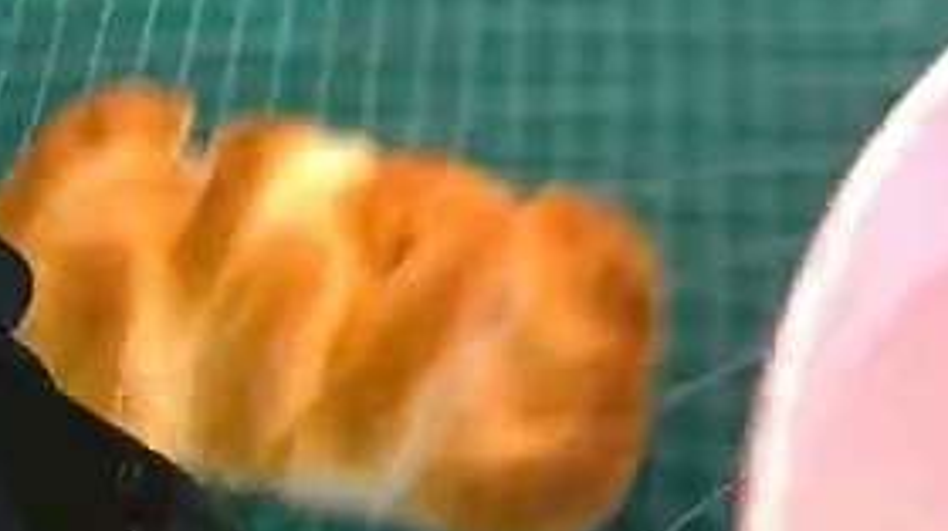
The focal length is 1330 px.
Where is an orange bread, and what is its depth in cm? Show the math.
Position in the image: (350, 326)
Edge pixels: (274, 491), (364, 140)
Span in the image = sqrt((364 - 274)^2 + (491 - 140)^2) = 362 px
Physical span: about 6.0 cm
Distance from the camera = focal length * physical span / span in the image = 1330 * 6.0 / 362 = 22.0 cm
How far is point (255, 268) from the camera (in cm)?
21.6
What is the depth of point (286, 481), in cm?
21.6
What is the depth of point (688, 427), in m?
0.233
